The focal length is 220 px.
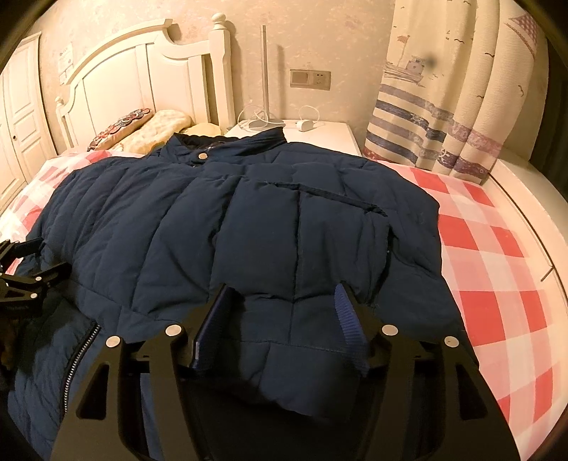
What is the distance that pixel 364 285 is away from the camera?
0.413 ft

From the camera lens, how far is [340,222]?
0.146 metres

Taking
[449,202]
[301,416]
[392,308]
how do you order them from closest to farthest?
[301,416] → [392,308] → [449,202]

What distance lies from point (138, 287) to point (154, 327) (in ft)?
0.096

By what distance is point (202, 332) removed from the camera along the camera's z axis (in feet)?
0.244

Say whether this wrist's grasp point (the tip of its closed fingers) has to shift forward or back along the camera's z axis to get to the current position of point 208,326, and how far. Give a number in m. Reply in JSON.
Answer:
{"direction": "back", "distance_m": 0.049}

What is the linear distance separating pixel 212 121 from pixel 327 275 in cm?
113.1

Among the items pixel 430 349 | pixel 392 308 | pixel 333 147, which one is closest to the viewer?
pixel 430 349

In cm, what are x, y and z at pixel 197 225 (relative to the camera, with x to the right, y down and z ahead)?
(-5.9, -0.6, 14.1)

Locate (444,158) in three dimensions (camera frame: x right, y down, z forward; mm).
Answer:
(327, -156, 338)

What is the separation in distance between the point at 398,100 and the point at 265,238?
73.1 cm

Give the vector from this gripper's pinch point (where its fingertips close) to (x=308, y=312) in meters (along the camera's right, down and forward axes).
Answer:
(0.013, 0.007, -0.012)

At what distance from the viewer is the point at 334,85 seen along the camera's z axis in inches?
32.52

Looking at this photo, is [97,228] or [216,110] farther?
[216,110]

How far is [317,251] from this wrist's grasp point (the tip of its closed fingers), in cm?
3.3

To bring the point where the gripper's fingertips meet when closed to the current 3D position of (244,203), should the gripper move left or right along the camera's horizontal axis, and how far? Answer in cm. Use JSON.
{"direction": "left", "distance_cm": 2.9}

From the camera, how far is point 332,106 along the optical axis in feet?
2.964

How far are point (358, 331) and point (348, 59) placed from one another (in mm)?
1084

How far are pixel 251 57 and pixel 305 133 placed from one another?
45.6 centimetres

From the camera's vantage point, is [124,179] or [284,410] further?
[124,179]

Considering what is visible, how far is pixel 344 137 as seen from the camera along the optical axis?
86.6 cm

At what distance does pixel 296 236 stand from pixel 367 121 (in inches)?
41.74

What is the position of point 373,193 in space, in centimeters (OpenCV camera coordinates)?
(8.5, -4.0, 19.3)

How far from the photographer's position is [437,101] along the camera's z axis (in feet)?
1.273

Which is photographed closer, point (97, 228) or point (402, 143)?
point (97, 228)

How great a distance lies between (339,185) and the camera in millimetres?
196

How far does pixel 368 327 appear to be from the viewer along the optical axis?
77mm
